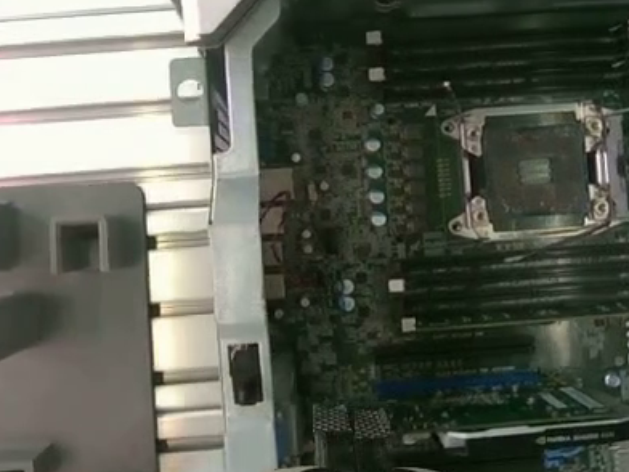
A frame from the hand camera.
What is the distance between the camera and the surface at column 55, row 198, in m? No need to be exact.
0.37 meters, roughly.

Camera-to-surface at column 597, row 175 range, in m? No need to be exact.
Depth: 0.35 meters.

how far away is the surface at column 416, row 58 from the surface at column 82, row 207
In m, please. No need to be exact.
About 0.21 meters, straight-line.

What depth would a depth sensor at the camera report for the surface at column 103, row 231, in m? No need to be exact.
0.33 meters, roughly.

Estimate depth: the surface at column 82, row 207. In m, please. No need to be exact.
Close to 0.37 meters.

